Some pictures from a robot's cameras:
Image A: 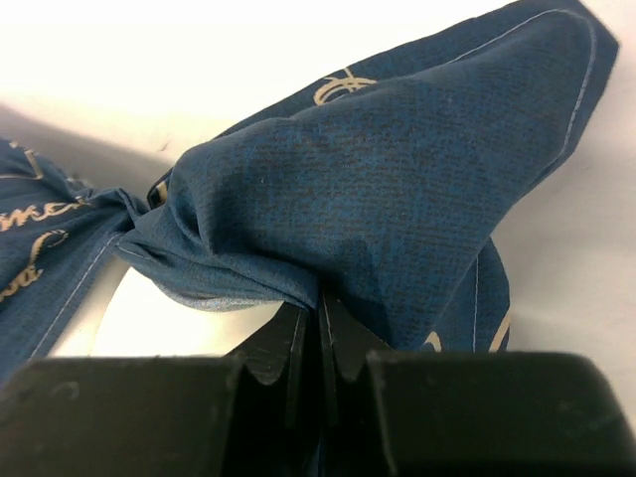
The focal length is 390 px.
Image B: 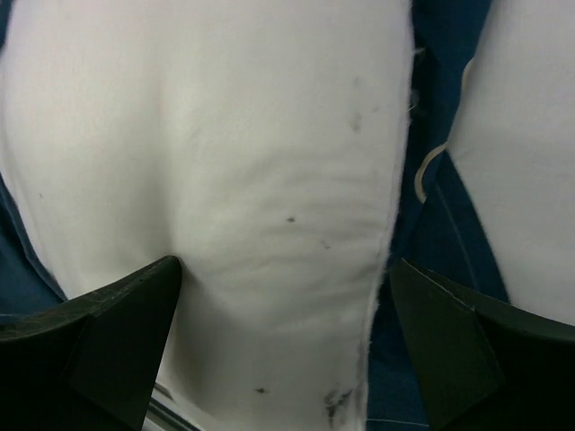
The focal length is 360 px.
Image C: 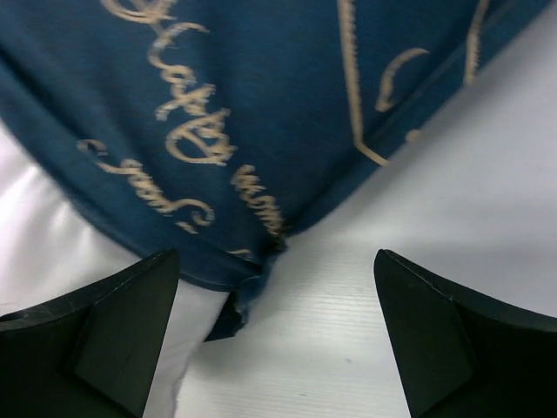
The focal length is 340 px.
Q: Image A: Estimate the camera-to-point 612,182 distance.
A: About 20.1 cm from the camera.
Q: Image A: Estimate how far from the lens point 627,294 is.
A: Approximately 20.7 cm.
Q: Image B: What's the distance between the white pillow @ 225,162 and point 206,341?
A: Roughly 7.4 cm in a straight line.
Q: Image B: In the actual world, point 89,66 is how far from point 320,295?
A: I'd say 13.8 cm.
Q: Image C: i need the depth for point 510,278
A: Point 510,278 sits about 25.0 cm away.
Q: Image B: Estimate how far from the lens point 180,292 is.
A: 14.6 cm.
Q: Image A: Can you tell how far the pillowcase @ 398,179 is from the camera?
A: About 12.1 cm.
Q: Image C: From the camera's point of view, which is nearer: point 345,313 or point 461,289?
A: Closer: point 461,289
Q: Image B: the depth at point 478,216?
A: 13.1 cm or so.
